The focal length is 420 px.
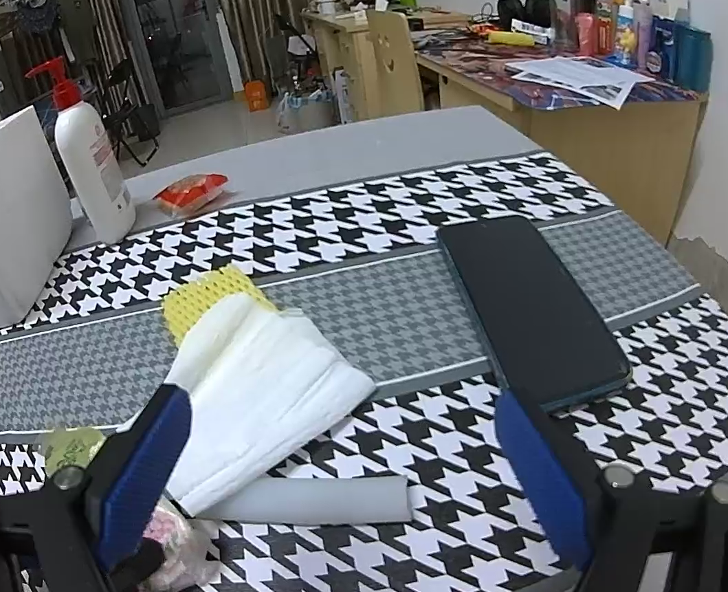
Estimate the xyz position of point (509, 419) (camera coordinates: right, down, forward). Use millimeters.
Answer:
(40, 34, 106)

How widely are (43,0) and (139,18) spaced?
4.053 ft

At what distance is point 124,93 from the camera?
2.684 m

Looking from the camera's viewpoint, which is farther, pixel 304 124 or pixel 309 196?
pixel 304 124

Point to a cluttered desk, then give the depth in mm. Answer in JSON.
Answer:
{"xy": [582, 81], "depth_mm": 621}

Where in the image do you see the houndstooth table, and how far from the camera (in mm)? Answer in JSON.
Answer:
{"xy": [685, 390], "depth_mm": 189}

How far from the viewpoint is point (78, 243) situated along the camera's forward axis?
0.390 meters

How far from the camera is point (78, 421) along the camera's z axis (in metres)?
0.219

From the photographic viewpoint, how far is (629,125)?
0.650 m

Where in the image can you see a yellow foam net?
(204, 298)

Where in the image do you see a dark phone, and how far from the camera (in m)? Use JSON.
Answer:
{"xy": [531, 315], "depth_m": 0.233}

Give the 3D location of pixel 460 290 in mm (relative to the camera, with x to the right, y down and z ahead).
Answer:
(61, -3, 264)

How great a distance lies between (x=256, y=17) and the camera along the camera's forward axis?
2.926 metres

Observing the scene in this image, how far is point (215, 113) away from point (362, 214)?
3533 mm

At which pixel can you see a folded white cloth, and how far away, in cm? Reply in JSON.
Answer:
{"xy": [266, 377], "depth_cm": 21.7}

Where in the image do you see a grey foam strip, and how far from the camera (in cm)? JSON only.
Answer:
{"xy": [321, 504], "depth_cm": 17.0}

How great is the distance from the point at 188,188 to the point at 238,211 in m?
0.061

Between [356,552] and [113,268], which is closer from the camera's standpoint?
[356,552]

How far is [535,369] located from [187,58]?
406.7 centimetres

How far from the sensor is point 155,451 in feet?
0.285

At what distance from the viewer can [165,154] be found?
269.2 cm

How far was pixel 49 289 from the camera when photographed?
331 mm

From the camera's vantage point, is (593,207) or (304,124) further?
(304,124)
